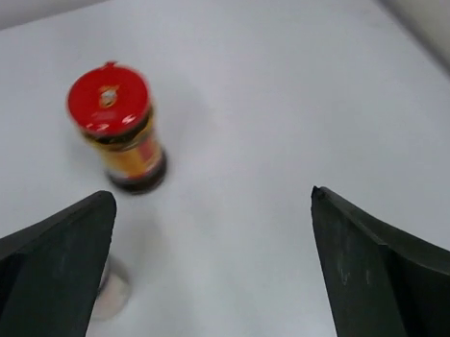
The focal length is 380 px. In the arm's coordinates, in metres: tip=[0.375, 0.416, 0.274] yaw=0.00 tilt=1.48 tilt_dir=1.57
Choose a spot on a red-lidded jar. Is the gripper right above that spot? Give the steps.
Red-lidded jar: at (113, 141)
Where the gripper would land: (212, 317)
Error right in the image ≈ -0.080 m
Error up in the image ≈ 0.108 m
Image right, in the arm's axes = (cos(yaw), sin(yaw)) = (cos(0.00), sin(0.00)) = (1.000, 0.000)
Image up, in the arm's axes = (-sin(yaw), cos(yaw)) = (0.000, 1.000)
Move = error right × image right + error up × image up = -0.080 × (1.000, 0.000) + 0.108 × (0.000, 1.000) = (-0.080, 0.108) m
New position = tip + move = (0.375, 0.416) + (-0.080, 0.108) = (0.295, 0.524) m
Distance to move = √((-0.080)² + 0.108²) = 0.134 m
Lined up (within 0.02 m)? 0.134 ≥ 0.02, so no
